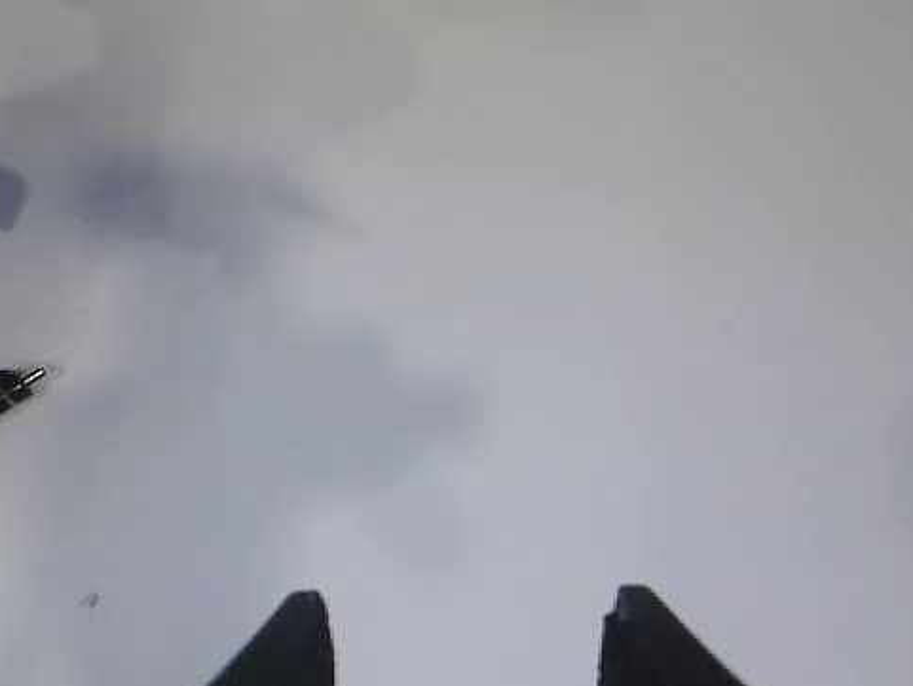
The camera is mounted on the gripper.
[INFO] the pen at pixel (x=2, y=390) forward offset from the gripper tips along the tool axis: 0.258 metres
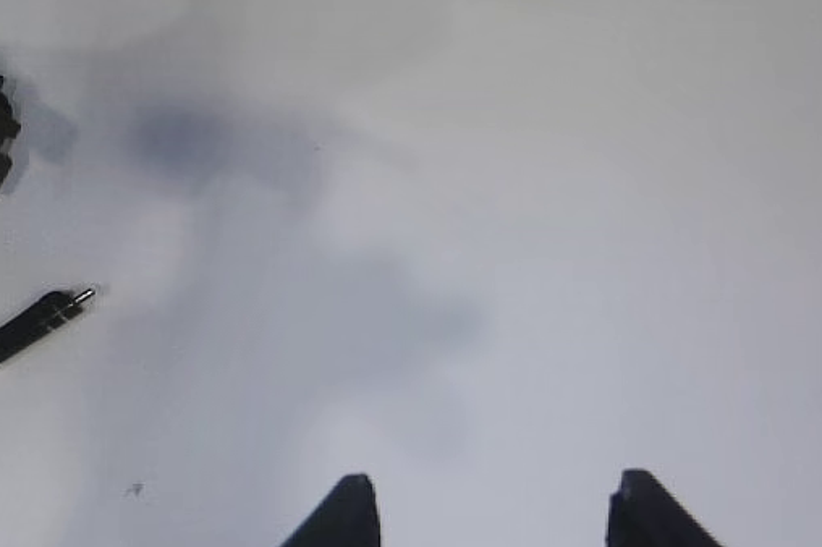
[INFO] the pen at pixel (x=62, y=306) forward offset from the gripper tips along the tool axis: 0.253 metres
